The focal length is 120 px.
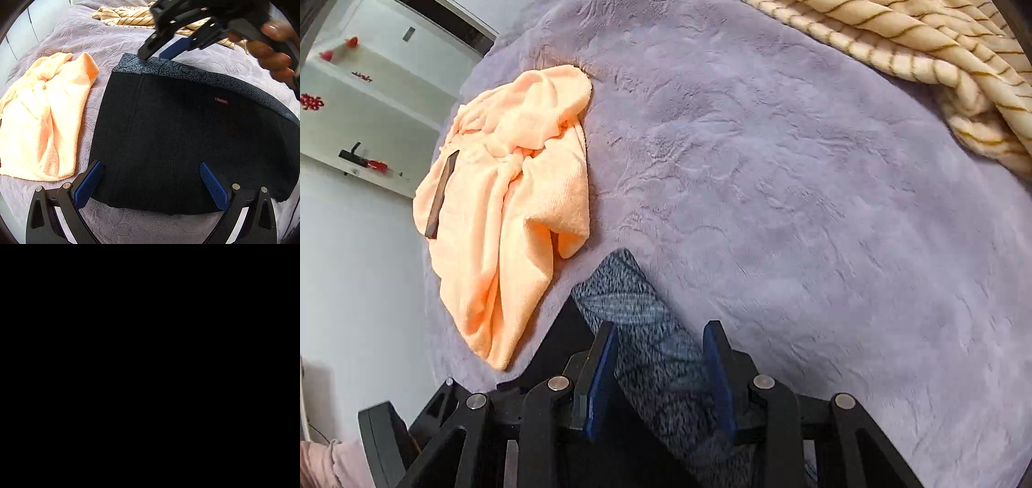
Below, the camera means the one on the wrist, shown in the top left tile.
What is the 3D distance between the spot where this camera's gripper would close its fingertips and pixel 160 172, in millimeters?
27

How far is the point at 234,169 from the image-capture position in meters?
0.103

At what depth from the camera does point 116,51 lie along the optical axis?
0.565 feet

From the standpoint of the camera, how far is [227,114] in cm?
12.3

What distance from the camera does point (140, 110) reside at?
0.126 metres

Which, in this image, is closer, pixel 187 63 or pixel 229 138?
pixel 229 138

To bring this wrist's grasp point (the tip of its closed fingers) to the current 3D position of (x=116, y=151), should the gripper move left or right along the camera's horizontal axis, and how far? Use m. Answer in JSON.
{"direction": "left", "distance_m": 0.035}

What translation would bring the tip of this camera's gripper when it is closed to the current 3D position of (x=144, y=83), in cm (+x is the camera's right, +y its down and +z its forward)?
(-0.7, -9.1, 0.6)

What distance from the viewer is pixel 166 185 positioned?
0.103 metres

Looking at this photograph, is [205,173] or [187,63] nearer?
[205,173]

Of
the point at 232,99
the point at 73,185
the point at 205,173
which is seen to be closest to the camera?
the point at 73,185

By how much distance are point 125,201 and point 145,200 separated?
2.1 cm

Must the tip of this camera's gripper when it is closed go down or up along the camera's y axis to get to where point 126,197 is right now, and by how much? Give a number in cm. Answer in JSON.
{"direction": "down", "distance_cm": 3.4}

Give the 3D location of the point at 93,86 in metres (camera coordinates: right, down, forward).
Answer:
(-0.084, -0.062, 0.146)

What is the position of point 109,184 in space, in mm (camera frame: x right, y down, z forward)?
(-42, 57, 103)

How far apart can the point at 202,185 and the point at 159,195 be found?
4.4cm

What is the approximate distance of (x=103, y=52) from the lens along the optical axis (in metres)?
0.171

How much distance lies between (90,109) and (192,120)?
0.125 metres

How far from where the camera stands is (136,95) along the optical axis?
13.2 centimetres

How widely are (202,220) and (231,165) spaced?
0.073 metres

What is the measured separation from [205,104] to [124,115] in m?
0.096

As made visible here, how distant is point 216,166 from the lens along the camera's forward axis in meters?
0.105

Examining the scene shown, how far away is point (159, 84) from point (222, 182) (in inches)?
4.89

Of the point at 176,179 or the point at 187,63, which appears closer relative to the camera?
the point at 176,179

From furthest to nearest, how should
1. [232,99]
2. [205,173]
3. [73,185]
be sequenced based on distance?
[232,99] > [205,173] > [73,185]

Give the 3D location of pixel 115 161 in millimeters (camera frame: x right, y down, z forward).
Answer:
(-36, 33, 110)

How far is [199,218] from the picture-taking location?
0.092 metres
